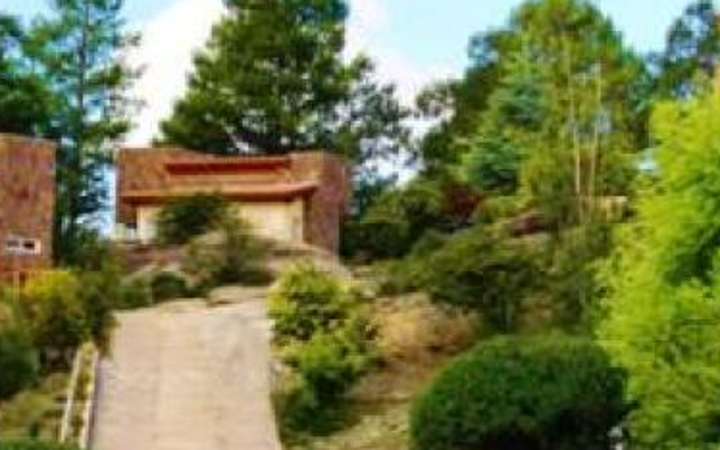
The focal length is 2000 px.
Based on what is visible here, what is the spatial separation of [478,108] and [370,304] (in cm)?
2363

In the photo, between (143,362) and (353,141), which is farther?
(353,141)

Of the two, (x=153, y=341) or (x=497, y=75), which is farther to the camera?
(x=497, y=75)

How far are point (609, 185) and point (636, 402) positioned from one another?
17461mm

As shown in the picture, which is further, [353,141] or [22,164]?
[353,141]

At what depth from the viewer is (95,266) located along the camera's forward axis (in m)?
49.5

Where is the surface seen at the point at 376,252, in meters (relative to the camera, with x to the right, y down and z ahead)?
(0.45, 0.77, 55.10)

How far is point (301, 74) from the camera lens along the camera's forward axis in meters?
62.8

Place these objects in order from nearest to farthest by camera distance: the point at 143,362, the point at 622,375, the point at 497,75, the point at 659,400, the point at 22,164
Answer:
the point at 659,400 < the point at 622,375 < the point at 143,362 < the point at 22,164 < the point at 497,75

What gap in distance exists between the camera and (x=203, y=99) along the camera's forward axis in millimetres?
63135

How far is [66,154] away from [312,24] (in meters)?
8.77

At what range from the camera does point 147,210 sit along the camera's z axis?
57.6 m

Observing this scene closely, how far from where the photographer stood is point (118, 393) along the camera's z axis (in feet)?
119

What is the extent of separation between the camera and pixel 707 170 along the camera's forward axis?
71.4ft

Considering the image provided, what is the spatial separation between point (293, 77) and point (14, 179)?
1543 centimetres

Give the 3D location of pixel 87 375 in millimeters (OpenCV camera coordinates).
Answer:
(-5021, 2785, 36814)

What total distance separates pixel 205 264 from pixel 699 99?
93.1 ft

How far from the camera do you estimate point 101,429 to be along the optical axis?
110 ft

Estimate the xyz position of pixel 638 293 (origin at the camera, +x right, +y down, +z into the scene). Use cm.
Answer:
(306, 75, 2206)

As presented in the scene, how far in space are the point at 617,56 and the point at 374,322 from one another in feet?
57.5

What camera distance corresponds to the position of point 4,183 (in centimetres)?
4853

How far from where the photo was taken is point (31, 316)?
38.9m

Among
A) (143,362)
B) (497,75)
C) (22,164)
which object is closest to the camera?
(143,362)
